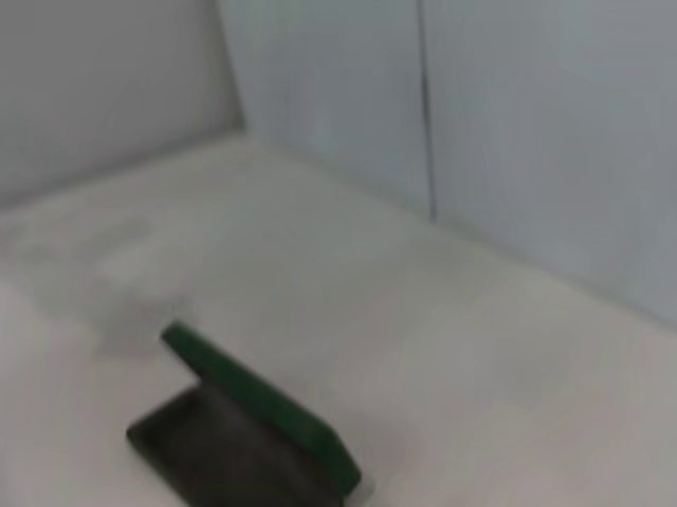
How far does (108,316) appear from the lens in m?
0.599

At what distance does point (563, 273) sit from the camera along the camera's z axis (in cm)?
56.5

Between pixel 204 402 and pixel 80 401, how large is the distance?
0.113 m

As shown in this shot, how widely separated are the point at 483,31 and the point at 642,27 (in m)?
0.137

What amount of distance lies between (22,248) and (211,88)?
14.34 inches

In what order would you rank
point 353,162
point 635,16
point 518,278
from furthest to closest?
point 353,162 > point 518,278 > point 635,16

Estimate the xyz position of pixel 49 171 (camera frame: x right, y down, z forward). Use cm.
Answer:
(-39.5, -11.2, 86.2)

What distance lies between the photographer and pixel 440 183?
2.144 ft

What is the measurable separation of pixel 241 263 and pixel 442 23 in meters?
0.301

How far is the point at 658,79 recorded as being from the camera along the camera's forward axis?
0.425 metres

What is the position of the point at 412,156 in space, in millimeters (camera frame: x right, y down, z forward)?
(70, -104, 673)

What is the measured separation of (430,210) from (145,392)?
1.129 ft

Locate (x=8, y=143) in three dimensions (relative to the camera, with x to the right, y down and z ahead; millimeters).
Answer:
(-425, -142, 817)

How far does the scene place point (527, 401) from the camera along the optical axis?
0.451 m

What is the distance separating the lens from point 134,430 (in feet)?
1.446

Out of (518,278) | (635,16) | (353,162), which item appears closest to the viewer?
(635,16)

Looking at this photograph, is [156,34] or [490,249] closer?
[490,249]

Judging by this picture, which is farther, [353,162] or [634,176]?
[353,162]

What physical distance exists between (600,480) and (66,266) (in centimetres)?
55.5

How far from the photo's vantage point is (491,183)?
1.943 feet

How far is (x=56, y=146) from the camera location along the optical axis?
0.855 metres

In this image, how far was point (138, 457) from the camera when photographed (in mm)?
441

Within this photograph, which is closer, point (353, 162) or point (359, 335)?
point (359, 335)
